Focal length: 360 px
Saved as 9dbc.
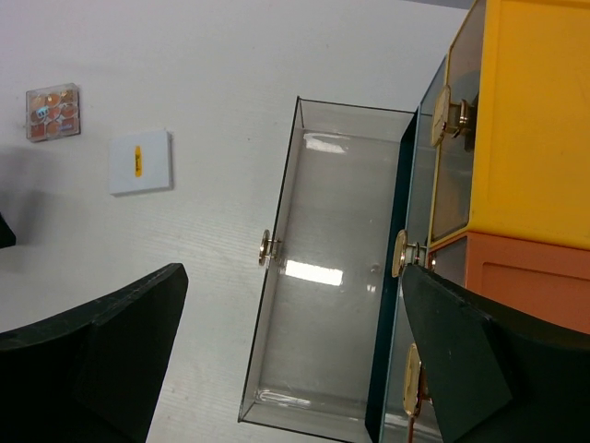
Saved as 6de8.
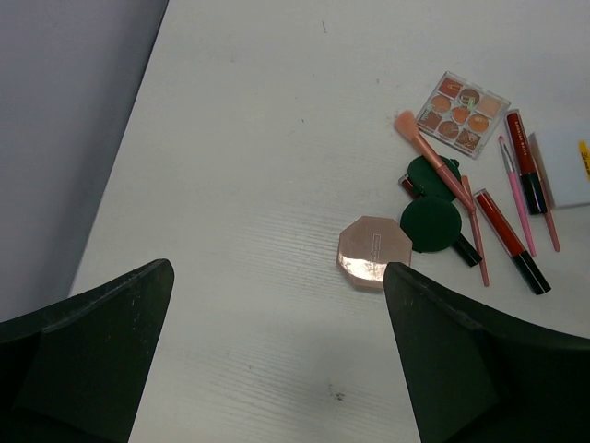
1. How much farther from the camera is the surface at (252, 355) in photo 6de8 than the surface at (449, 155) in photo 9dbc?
9.4 centimeters.
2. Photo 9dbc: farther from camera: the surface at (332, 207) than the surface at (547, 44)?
Yep.
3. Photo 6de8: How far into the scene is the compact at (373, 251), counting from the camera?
31.2 centimeters.
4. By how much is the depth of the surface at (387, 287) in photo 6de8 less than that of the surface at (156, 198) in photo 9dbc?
29.8 centimeters.
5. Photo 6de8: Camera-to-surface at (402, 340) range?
12.6 centimeters.
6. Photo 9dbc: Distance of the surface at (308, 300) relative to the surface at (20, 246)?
35.5 centimeters.
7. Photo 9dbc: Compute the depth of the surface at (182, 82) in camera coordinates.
47.7 centimeters.
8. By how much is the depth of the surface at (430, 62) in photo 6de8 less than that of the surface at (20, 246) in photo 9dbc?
6.5 centimeters.
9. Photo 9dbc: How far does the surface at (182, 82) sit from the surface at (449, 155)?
37.0 centimeters.
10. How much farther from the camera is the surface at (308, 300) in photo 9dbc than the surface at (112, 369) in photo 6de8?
30.8 centimeters.
